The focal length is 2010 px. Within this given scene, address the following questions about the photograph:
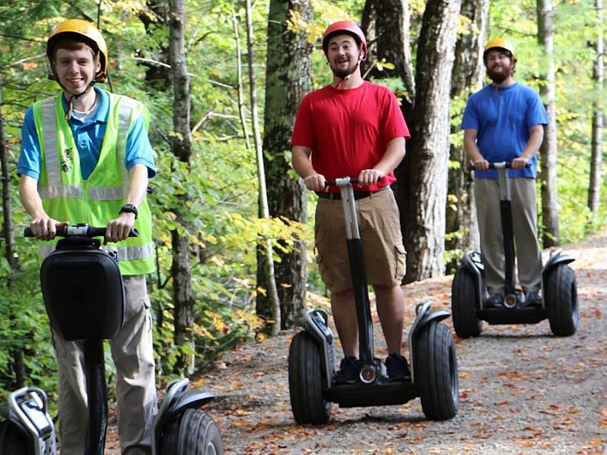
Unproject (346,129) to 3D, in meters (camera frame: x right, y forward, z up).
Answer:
(0.24, 11.23, 0.55)

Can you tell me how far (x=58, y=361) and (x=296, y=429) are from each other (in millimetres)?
3557

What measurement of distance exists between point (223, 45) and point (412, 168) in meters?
9.81

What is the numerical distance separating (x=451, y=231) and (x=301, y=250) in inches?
349

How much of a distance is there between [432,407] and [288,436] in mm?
823

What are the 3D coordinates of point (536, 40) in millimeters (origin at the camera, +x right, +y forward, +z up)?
(4727, 40697, 3796)

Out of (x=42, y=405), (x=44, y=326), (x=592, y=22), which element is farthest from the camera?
(x=592, y=22)

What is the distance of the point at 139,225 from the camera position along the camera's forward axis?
830cm

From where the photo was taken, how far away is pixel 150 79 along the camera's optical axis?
31.6 m

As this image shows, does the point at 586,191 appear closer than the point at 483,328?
No

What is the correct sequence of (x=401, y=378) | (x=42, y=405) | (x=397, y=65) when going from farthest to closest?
1. (x=397, y=65)
2. (x=401, y=378)
3. (x=42, y=405)

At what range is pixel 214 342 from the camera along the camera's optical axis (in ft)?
105

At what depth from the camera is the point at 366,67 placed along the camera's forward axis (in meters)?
27.0

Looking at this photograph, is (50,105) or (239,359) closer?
(50,105)

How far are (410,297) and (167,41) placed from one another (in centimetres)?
525

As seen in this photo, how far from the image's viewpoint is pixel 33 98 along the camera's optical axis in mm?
18980

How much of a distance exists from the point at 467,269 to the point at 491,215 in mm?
480

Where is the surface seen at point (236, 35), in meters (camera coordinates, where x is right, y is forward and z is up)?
(-0.93, 28.00, 2.68)

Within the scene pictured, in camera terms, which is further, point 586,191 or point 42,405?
point 586,191

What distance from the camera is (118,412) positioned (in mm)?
8350

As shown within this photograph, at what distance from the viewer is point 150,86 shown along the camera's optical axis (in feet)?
98.4

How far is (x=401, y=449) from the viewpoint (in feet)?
34.0

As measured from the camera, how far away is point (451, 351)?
11.4m
